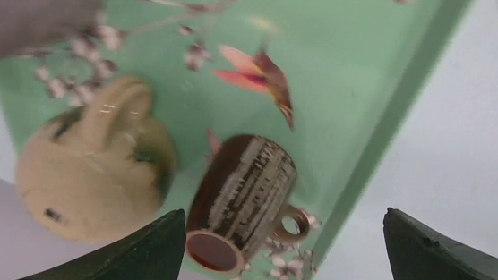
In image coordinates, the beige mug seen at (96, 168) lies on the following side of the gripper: left.
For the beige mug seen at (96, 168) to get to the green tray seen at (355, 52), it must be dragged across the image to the right.
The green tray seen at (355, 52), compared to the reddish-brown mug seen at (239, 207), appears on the right side in the image.
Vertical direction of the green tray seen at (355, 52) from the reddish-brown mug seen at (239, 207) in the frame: up
